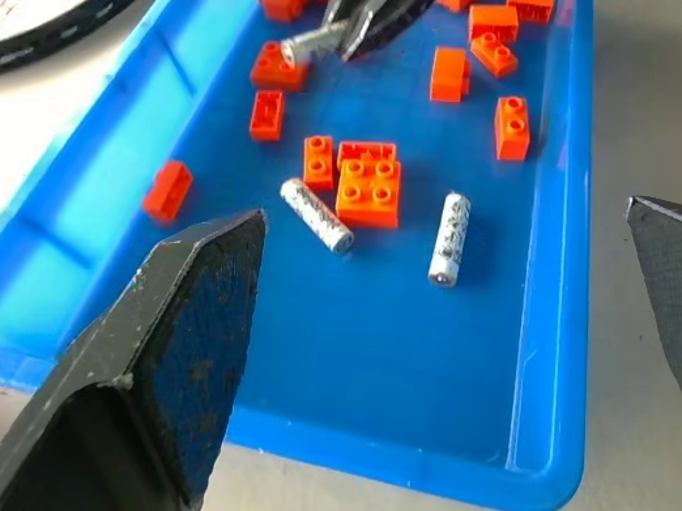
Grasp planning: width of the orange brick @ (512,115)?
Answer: 0.017m
